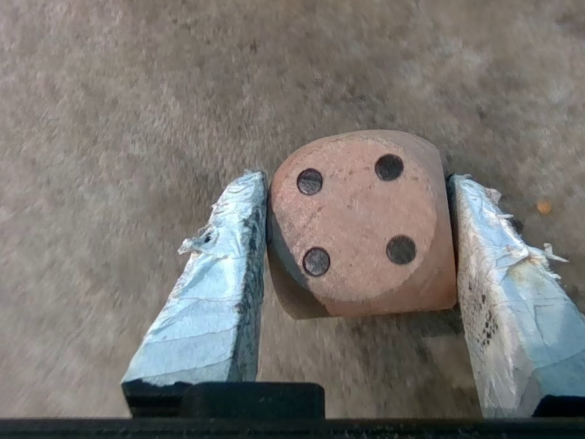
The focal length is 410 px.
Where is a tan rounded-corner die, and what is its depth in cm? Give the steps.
Position in the image: (363, 225)
Edges: (352, 132), (368, 315)
Apparent size = sqrt((368 - 352)^2 + (315 - 132)^2) = 184 px
Actual size: about 5.3 cm
Depth = focal length * actual size / apparent size = 410 * 5.3 / 184 = 11.8 cm
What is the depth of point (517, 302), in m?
0.083
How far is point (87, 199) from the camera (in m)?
0.199
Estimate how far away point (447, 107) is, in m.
0.137
